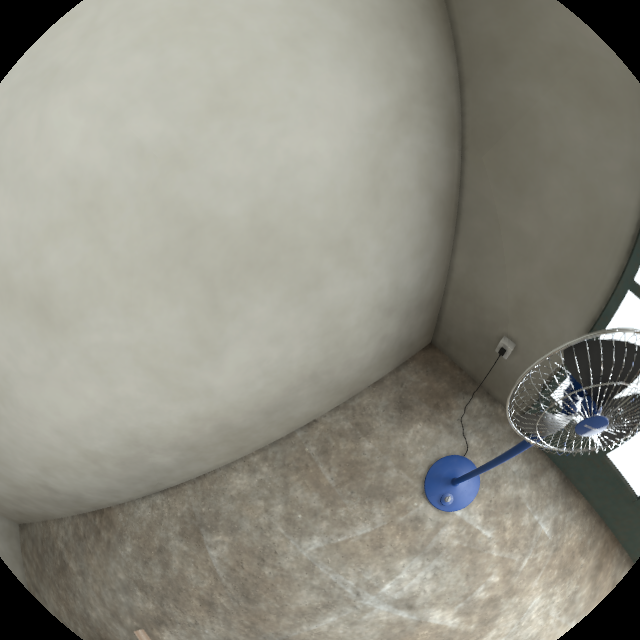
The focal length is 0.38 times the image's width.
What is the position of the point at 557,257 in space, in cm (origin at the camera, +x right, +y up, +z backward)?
(94.4, 24.8, -59.5)

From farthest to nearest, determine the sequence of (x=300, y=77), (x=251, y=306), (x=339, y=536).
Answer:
(x=339, y=536), (x=251, y=306), (x=300, y=77)

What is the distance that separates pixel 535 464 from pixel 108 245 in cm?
208.8

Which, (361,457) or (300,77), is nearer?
(300,77)

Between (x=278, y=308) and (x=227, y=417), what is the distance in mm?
568

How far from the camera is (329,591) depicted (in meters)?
0.61

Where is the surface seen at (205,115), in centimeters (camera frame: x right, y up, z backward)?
(-25.2, 45.0, -34.8)

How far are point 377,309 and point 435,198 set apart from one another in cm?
56.0

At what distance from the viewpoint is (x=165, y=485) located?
1018mm

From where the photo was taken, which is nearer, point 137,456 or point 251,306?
point 251,306

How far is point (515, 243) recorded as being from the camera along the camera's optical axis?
76.1 centimetres

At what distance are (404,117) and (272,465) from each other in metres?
1.70

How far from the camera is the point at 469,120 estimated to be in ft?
2.04

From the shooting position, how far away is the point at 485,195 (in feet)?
2.56

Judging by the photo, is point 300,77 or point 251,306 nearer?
point 300,77

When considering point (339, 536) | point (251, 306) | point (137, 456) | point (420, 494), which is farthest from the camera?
point (420, 494)

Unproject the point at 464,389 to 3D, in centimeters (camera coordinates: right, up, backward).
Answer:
(93.1, -44.8, -131.0)

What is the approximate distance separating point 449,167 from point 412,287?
60.2 centimetres

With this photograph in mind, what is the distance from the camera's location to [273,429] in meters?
1.19

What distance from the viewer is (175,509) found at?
0.94 meters

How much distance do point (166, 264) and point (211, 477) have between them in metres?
1.27

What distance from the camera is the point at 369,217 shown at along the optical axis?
29.26 inches

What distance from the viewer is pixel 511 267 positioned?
0.83 meters
